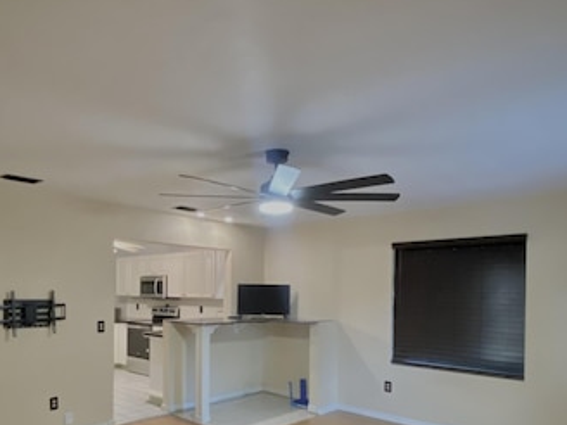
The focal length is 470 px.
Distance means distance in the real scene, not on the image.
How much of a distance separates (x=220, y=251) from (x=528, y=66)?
15.7 ft

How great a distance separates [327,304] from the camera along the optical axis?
608 cm

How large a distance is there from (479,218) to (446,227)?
1.05 ft

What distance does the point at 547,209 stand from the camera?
4763 mm

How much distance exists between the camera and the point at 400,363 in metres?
5.37

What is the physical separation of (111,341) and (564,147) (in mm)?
4098

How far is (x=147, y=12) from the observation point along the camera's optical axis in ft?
5.43

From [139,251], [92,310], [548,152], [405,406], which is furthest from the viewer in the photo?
[139,251]

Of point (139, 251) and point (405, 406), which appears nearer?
point (405, 406)

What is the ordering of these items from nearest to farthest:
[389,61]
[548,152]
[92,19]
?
1. [92,19]
2. [389,61]
3. [548,152]

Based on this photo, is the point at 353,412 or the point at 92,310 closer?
the point at 92,310

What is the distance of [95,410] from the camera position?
4322 mm

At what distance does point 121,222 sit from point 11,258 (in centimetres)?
122

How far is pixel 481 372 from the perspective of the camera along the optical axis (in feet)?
16.0

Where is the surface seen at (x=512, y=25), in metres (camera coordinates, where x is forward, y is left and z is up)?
(1.87, -0.76, 0.61)

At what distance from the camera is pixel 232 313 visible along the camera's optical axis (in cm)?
626

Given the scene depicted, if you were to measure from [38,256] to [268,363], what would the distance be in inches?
145

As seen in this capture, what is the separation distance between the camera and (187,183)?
13.2 ft

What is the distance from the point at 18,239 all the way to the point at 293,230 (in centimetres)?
361

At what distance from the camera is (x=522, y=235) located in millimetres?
4830

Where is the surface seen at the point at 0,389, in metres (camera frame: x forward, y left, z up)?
(3.65, 2.52, -1.57)

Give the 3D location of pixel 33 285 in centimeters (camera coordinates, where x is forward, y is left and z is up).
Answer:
(404, 235, -69)
